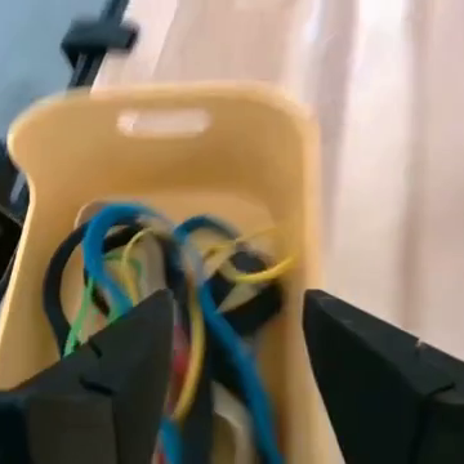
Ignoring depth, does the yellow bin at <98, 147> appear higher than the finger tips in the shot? yes
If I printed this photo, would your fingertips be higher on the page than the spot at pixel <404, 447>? yes
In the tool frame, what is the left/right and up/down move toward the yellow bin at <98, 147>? 6.3 centimetres to the left, 2.1 centimetres up
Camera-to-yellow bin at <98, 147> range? roughly 21.9 centimetres
